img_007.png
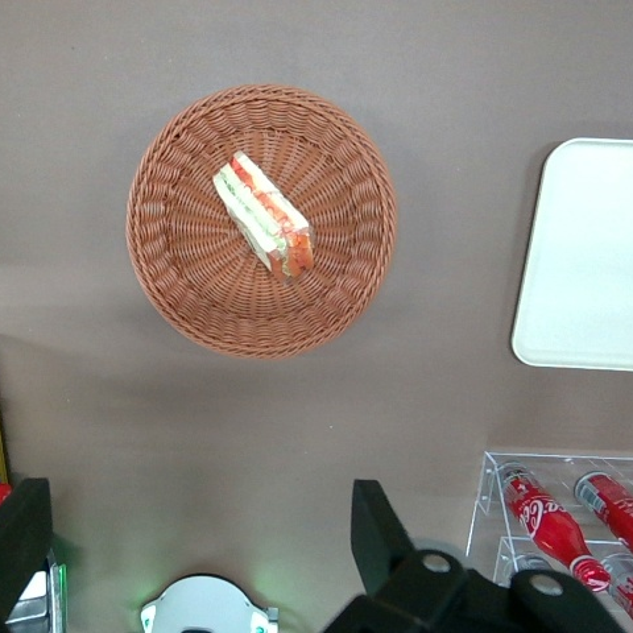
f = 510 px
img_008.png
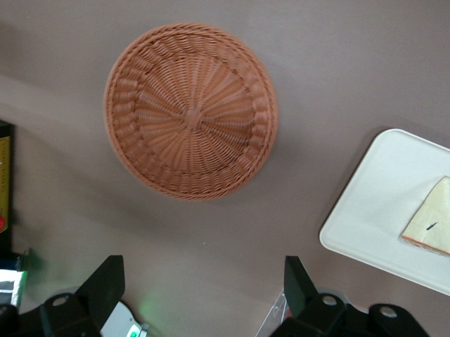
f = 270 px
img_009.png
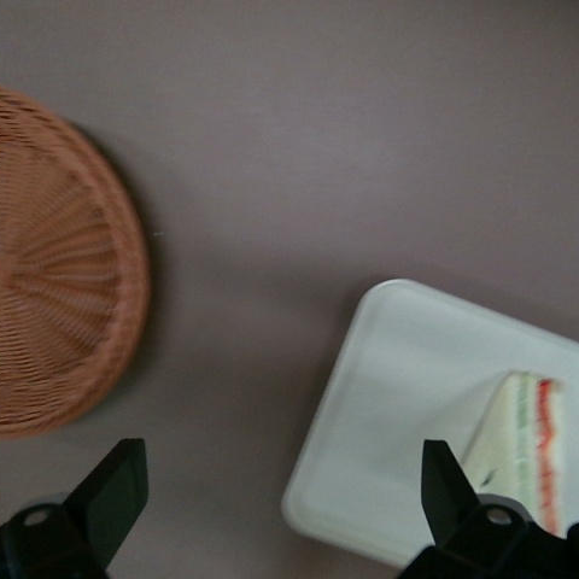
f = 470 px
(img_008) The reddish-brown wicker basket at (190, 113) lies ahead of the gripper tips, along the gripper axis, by 14 inches.
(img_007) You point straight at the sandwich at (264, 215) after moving 1 inch to the right and 4 inches up.
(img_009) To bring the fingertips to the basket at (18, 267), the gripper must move 10 inches to the left, 1 inch up and 10 inches forward.
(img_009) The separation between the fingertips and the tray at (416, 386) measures 11 inches.
